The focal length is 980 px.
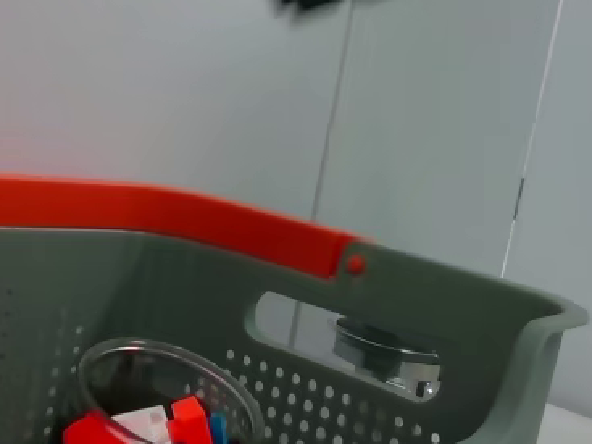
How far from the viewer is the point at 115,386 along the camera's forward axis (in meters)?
0.399

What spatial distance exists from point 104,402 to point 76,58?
0.602 ft

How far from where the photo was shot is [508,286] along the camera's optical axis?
1.315ft

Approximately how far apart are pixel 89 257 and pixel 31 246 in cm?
3.3

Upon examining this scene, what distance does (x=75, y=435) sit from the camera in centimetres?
35.5

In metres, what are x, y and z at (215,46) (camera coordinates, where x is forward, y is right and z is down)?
(0.562, -0.046, -0.101)

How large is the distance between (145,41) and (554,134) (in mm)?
555

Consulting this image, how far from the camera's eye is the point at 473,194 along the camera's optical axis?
0.893m

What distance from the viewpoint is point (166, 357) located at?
0.408m

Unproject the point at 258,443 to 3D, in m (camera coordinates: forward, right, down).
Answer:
(0.371, -0.014, 0.083)

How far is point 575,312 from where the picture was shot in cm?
36.3

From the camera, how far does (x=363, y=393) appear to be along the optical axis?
0.455 m

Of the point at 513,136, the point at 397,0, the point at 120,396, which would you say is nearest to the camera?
the point at 120,396

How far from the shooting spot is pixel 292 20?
0.609m

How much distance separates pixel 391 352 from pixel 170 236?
0.174m

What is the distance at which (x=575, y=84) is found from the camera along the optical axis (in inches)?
37.35

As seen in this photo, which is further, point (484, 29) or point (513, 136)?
point (513, 136)

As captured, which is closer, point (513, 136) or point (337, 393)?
point (337, 393)

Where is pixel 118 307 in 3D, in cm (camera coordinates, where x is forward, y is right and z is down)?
(50.7, -9.1, 4.4)

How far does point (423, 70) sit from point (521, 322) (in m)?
0.388

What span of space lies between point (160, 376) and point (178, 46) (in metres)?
0.207

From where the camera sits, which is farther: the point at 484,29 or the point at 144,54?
the point at 484,29

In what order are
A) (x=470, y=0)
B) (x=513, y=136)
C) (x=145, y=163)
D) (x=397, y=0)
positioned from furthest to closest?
1. (x=513, y=136)
2. (x=470, y=0)
3. (x=397, y=0)
4. (x=145, y=163)
